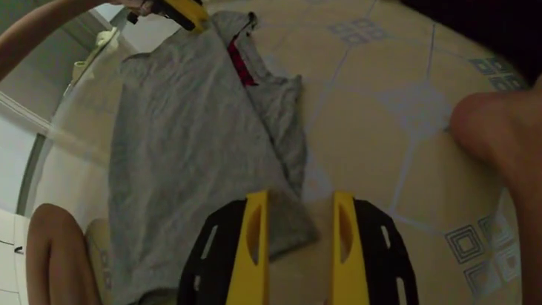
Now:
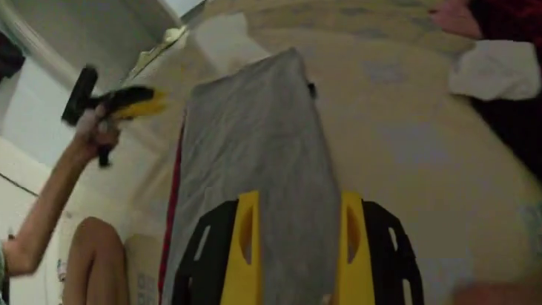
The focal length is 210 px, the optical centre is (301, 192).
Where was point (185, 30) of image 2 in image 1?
[116, 31]
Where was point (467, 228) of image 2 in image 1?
[429, 82]
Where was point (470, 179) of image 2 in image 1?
[417, 49]
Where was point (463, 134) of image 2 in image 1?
[399, 23]
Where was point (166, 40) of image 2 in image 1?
[98, 44]
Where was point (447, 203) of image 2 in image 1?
[402, 67]
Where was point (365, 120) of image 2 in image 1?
[305, 28]
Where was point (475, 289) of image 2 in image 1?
[461, 111]
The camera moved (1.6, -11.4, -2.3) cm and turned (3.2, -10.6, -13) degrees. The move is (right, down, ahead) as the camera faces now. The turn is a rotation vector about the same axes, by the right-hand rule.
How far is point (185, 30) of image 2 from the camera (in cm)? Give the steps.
Match in image 1: (116, 31)
Lens distortion: too large to triangulate
Depth by eye ≈ 112.3 cm
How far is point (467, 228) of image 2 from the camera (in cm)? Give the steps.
Match in image 1: (429, 82)
Lens distortion: too large to triangulate
Depth by eye ≈ 18.9 cm
